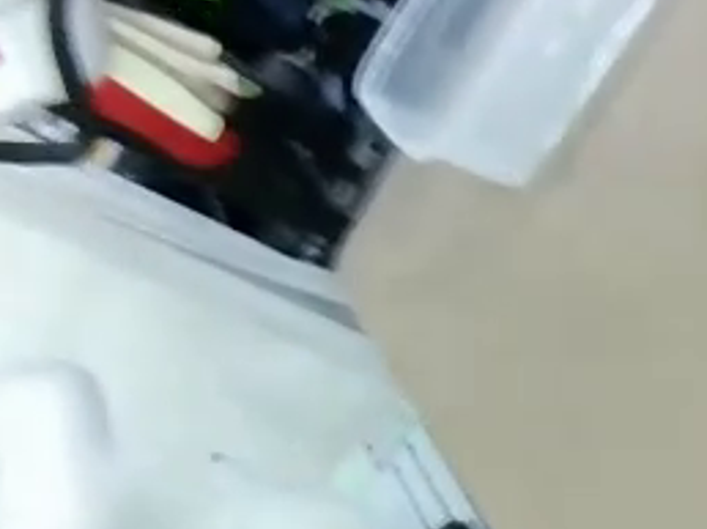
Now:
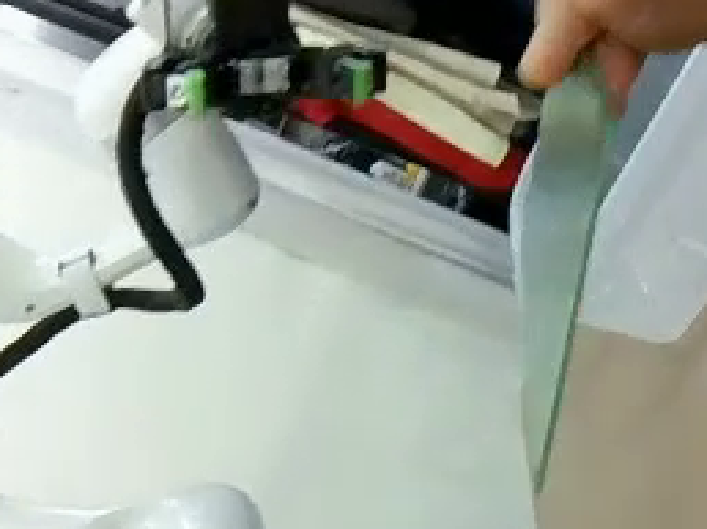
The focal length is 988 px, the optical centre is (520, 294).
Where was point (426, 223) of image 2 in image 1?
[135, 206]
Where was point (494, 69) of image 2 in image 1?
[213, 45]
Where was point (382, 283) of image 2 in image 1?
[103, 250]
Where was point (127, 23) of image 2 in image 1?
out of view
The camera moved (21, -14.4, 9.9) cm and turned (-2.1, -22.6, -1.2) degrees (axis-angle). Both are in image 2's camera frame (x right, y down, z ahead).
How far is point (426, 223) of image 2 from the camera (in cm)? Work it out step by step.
Same point in image 1: (135, 206)
Lens distortion: too large to triangulate
Depth: about 215.9 cm
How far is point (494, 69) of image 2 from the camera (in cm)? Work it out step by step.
Same point in image 1: (213, 45)
Lens distortion: too large to triangulate
Depth: about 184.3 cm
